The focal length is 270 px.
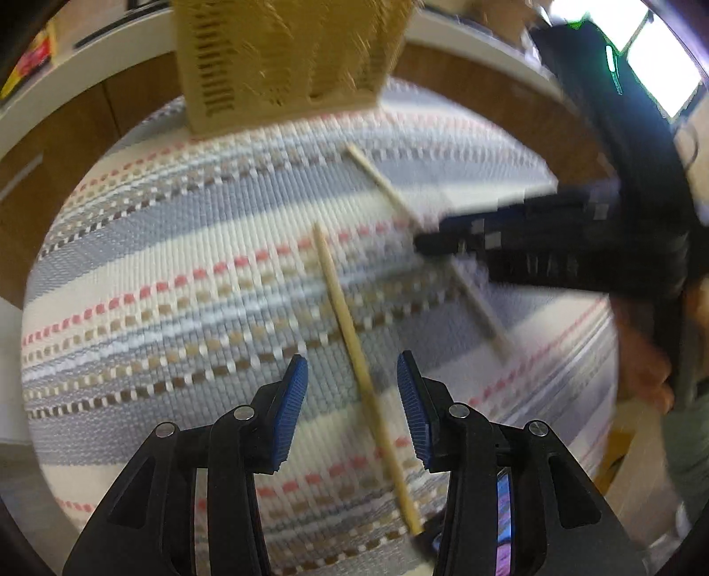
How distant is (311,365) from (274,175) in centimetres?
13.0

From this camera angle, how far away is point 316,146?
0.190m

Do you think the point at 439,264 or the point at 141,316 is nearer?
the point at 141,316

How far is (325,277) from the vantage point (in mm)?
153

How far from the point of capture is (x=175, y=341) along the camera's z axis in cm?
12.3

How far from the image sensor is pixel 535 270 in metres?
0.082

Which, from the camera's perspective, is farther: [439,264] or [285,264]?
[439,264]

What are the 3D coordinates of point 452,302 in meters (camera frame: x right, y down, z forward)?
(0.063, 0.006, 0.168)

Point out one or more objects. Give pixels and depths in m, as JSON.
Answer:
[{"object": "tan chopstick", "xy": [354, 341], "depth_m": 0.142}, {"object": "striped woven mat", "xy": [177, 247], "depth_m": 0.140}]

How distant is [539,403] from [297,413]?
0.176m

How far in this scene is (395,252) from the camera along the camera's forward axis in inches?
6.73

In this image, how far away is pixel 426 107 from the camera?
253mm

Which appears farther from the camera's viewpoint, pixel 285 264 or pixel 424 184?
pixel 424 184

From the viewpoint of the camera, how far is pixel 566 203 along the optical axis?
114 mm

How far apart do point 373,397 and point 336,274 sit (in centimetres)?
7.0

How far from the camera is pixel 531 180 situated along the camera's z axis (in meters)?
0.255

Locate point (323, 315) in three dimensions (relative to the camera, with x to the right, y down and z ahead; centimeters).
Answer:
(-1.7, 1.2, 14.6)

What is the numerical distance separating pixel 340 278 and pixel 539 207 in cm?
13.1
